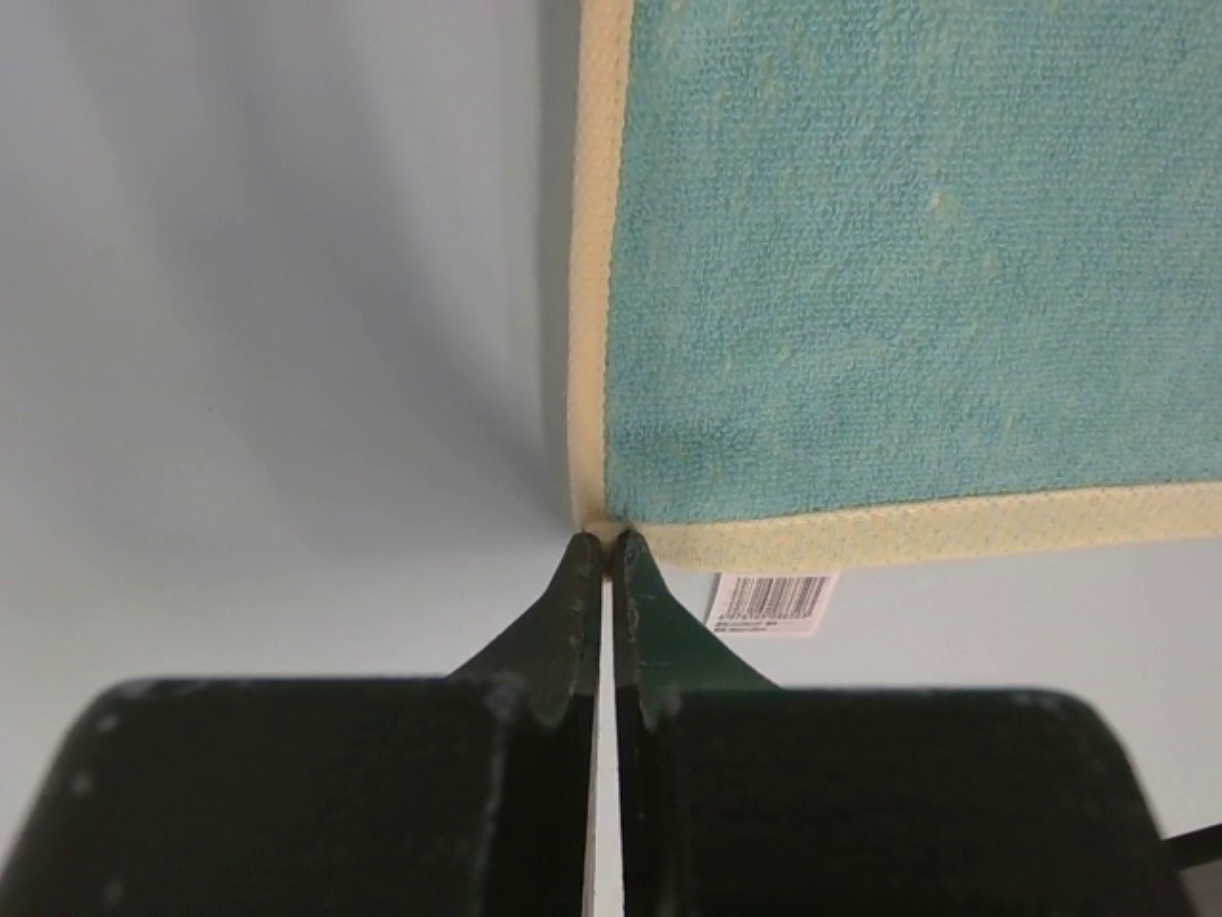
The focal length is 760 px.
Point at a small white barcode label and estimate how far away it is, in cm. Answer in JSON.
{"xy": [774, 600], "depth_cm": 17.1}
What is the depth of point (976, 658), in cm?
19.2
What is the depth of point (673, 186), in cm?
12.1
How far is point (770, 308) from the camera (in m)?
0.133
